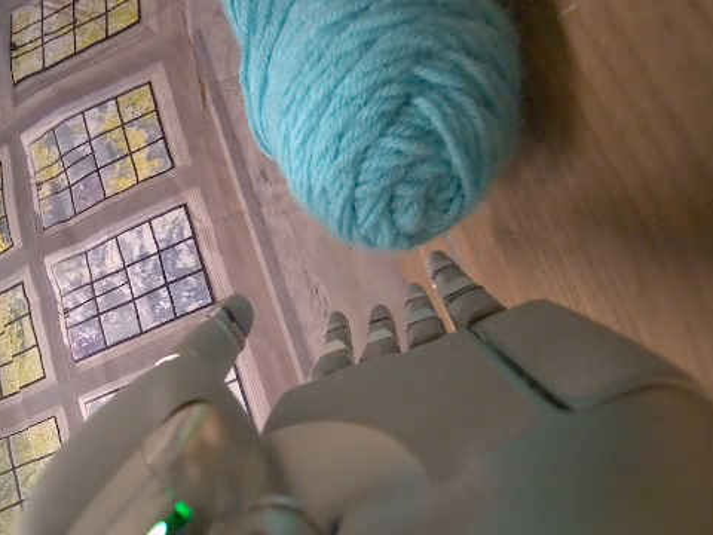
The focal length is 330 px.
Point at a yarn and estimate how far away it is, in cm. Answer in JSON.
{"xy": [382, 76], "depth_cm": 10.8}
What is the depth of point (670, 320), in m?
0.12
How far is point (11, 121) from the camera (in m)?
0.65
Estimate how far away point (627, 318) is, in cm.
13.4
